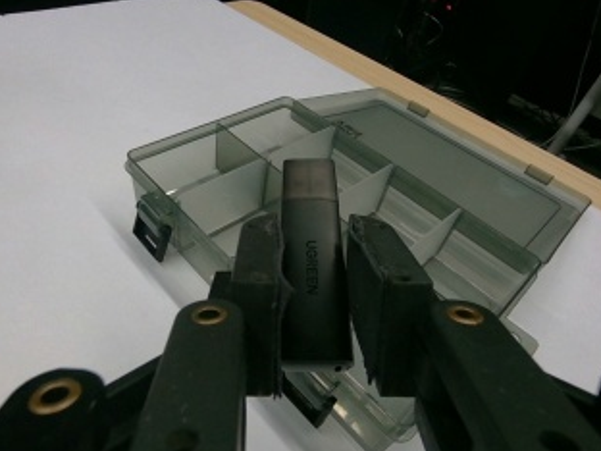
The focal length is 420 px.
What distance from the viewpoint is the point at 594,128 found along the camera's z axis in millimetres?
1676

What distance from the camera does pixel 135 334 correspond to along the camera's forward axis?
20.0 cm

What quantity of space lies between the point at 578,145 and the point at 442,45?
2.216ft

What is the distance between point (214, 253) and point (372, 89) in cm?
25.9

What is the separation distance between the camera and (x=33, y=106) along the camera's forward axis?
31.4 centimetres

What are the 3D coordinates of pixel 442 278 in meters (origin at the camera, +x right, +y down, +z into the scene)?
(0.084, 0.032, 0.255)

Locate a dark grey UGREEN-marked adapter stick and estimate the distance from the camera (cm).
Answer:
(311,274), 9.1 cm

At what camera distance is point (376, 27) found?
159.3 centimetres

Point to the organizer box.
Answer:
(199, 184)

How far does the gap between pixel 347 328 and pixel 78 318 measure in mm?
166

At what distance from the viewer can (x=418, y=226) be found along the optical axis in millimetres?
274

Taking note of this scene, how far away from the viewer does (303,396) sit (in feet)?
0.577

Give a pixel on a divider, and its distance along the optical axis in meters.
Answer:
(237, 147), 0.259 meters

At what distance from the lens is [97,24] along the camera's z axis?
16.97 inches

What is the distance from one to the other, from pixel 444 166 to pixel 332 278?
0.895ft

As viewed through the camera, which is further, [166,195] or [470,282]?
[470,282]

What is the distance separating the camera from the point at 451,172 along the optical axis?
0.332 metres

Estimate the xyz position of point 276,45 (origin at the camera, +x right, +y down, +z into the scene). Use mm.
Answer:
(-27, -200, 464)

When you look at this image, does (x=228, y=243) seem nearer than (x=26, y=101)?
Yes

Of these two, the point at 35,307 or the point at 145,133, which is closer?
the point at 35,307
